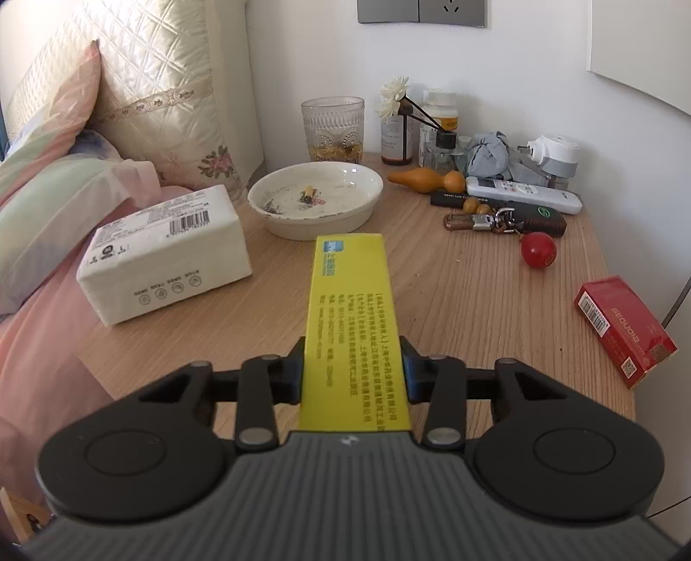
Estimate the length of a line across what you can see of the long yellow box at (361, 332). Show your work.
Real size ~ 3.5 cm
Endpoints: (306, 332), (397, 332)
Size in pixels = 397 - 306 = 91 px
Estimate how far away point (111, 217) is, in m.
0.306
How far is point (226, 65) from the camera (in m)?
0.379
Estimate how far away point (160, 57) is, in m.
0.332
